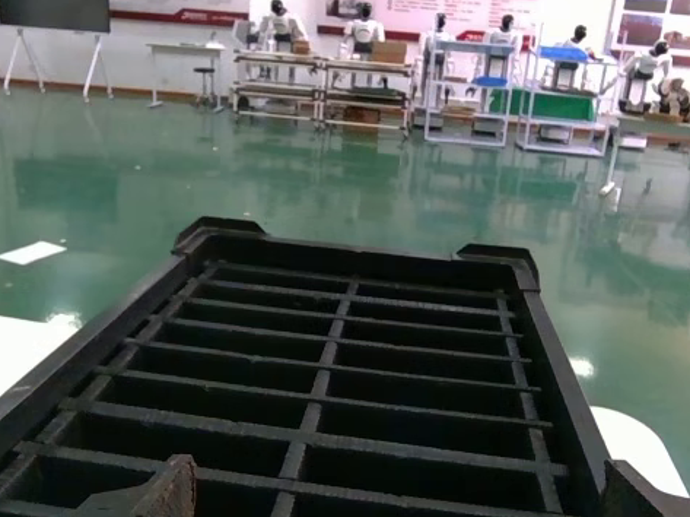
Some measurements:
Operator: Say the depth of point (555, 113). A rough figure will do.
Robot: 238 in.
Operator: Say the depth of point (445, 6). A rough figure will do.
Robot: 250 in.
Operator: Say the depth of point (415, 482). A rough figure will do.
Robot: 13 in.
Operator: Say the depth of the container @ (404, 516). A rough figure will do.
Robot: 12 in.
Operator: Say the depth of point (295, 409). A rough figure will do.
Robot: 15 in.
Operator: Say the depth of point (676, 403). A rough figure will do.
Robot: 76 in.
